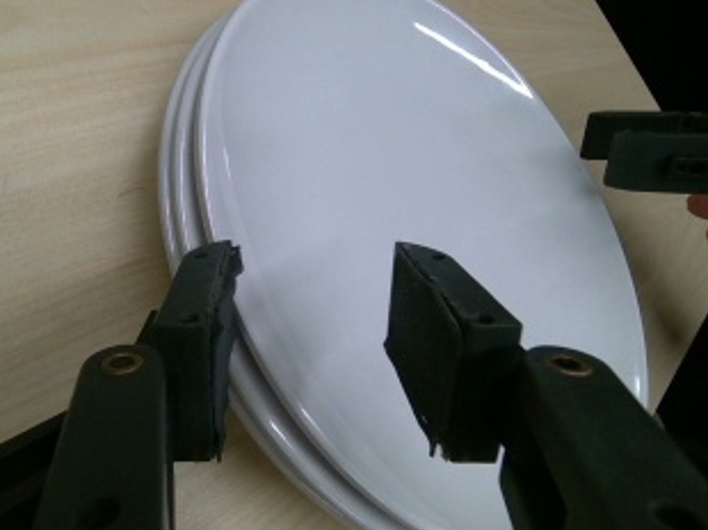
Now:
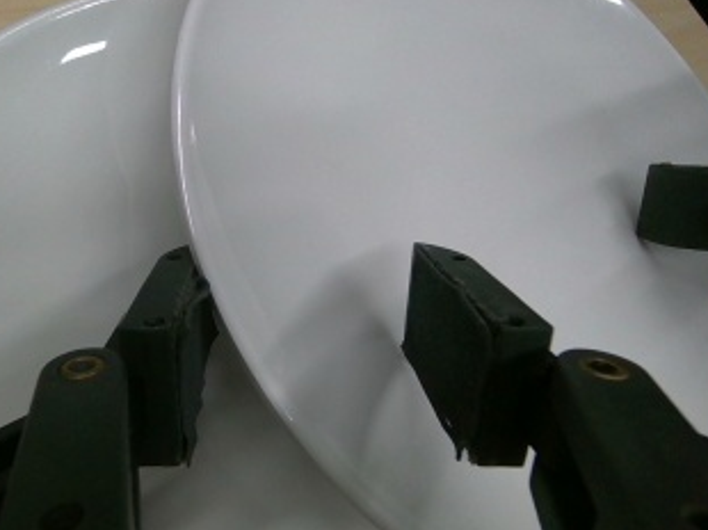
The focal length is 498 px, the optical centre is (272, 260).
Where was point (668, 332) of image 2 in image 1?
[624, 256]
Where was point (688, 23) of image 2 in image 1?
[621, 56]
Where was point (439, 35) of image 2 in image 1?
[485, 40]
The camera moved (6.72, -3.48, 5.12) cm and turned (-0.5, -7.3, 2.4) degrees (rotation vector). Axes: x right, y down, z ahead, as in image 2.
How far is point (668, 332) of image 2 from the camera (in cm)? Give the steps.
Match in image 1: (624, 256)
Lens distortion: small
Without the rotation = (624, 256) rotated by (0.5, 7.3, -2.4) degrees = (729, 233)
Shift in y = 233 - 332 = -99 px
Pixels from centre = 233 - 260 = -27 px
Depth = (focal length * move down - pixels from centre * move ahead) / shift = (498 * (-3.48) - (-27) * 5.12) / (-99) = (-1733.04 - (-138.24)) / (-99) = -1594.8 / (-99) = 16.1 cm
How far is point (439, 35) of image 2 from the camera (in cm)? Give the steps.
Match in image 1: (485, 40)
Lens distortion: small
Without the rotation = (485, 40) rotated by (0.5, 7.3, -2.4) degrees = (555, 9)
Shift in x = 555 - 439 = 116 px
Pixels from centre = 555 - 272 = 283 px
Depth = (focal length * move right - pixels from centre * move ahead) / shift = (498 * 6.72 - 283 * 5.12) / 116 = (3346.56 - 1448.96) / 116 = 1897.6 / 116 = 16.4 cm
